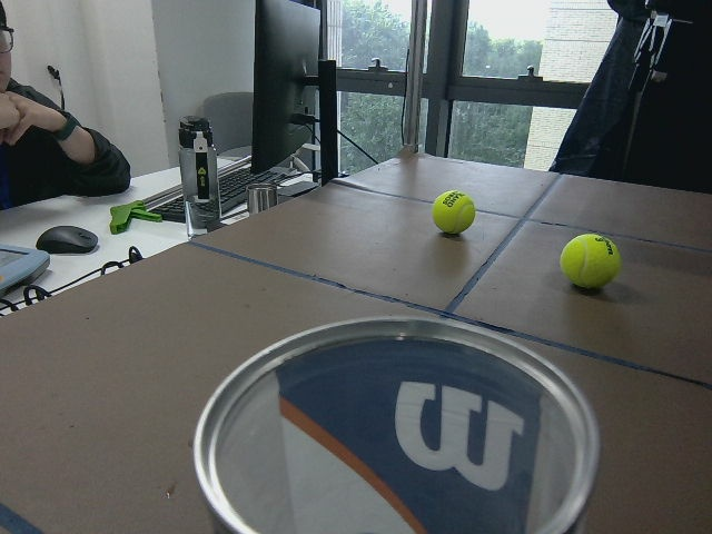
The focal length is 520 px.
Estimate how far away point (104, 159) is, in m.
1.237
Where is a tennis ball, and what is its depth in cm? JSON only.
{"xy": [590, 260], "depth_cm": 61.6}
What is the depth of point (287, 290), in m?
0.619
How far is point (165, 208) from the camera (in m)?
1.184
